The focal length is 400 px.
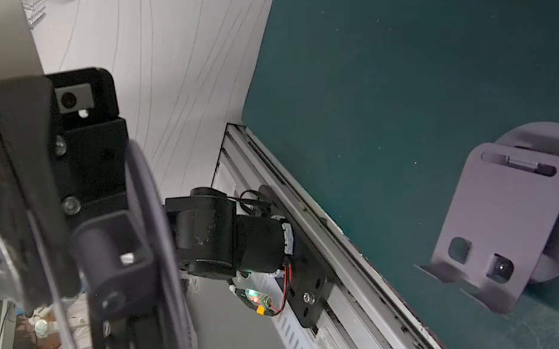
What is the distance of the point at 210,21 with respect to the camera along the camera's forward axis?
25.20 inches

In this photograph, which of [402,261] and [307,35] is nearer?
[402,261]

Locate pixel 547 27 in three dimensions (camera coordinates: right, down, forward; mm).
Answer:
(144, -74, 281)

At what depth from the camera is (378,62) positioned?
0.402 metres

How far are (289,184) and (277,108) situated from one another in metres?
0.108

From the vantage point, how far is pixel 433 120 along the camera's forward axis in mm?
338

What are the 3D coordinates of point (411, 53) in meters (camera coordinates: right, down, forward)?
(0.098, -0.087, 0.367)

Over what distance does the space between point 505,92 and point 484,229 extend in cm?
8.3

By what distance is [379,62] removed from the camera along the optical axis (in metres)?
0.399

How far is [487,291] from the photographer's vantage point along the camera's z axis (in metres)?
0.260

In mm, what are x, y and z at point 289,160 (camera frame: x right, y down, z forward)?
(8, -14, 514)

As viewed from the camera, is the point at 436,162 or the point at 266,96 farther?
the point at 266,96

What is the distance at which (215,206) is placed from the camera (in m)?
0.426

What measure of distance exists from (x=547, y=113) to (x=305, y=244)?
0.227 m

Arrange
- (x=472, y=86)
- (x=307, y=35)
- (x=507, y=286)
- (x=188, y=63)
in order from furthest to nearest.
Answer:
1. (x=188, y=63)
2. (x=307, y=35)
3. (x=472, y=86)
4. (x=507, y=286)

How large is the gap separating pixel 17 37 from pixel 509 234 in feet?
0.848

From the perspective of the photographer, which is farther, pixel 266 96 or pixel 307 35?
pixel 266 96

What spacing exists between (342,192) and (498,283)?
0.178 meters

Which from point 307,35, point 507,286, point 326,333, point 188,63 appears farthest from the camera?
point 188,63

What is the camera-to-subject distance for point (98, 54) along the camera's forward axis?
23.58 inches

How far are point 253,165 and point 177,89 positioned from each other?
0.619 ft

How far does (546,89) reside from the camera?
275mm

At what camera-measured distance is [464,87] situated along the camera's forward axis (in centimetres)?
32.1
